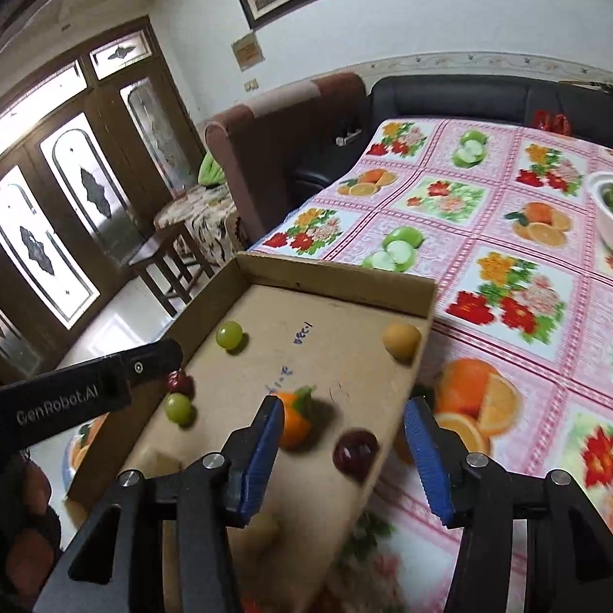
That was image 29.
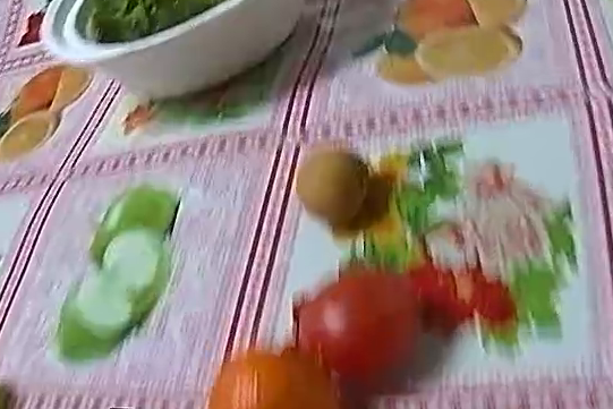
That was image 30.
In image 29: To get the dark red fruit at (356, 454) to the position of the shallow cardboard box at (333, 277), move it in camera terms 14 millimetres to the left, 108 millimetres up and 96 millimetres forward.
